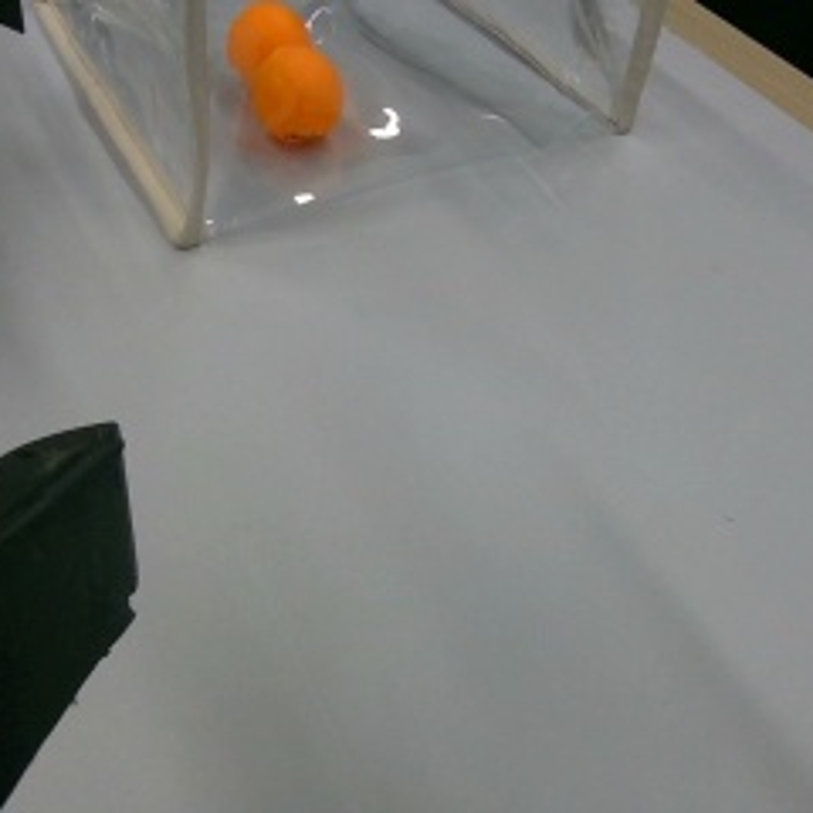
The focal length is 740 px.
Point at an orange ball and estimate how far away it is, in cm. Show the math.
Pixel: (299, 96)
Edges: (275, 51), (317, 135)
Span in the image = √((317 - 275)² + (135 - 51)²) = 94 px
True span ≈ 3.8 cm
Distance = focal length · true span / span in the image = 740 · 3.8 / 94 = 29.9 cm
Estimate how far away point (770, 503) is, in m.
0.247
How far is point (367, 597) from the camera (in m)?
0.209
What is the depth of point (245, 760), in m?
0.179
